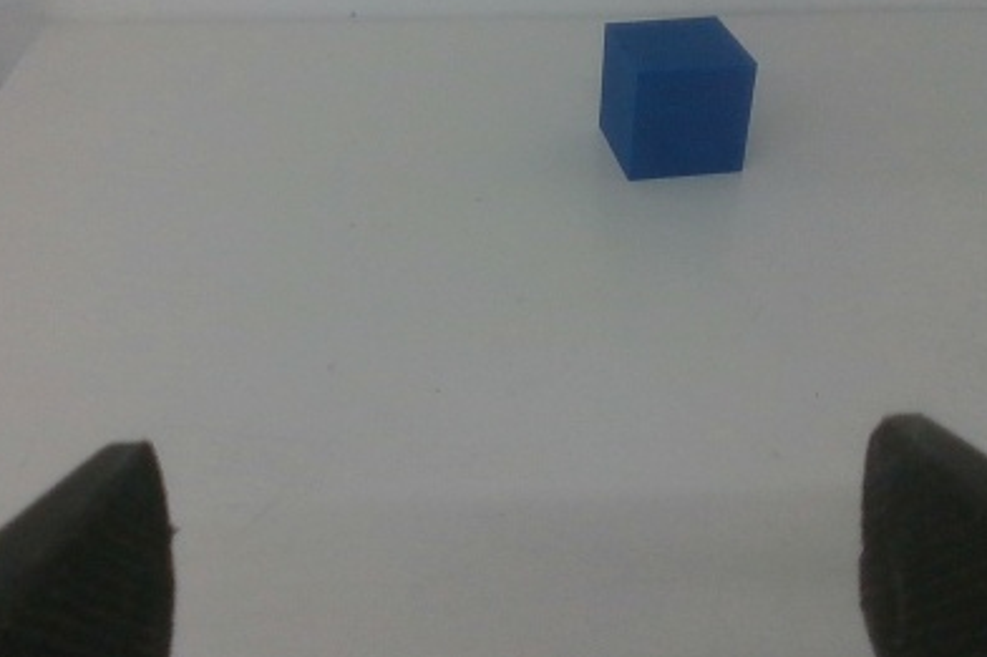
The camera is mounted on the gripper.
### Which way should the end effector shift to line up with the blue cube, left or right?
right

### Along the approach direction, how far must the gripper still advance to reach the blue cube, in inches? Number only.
13.8

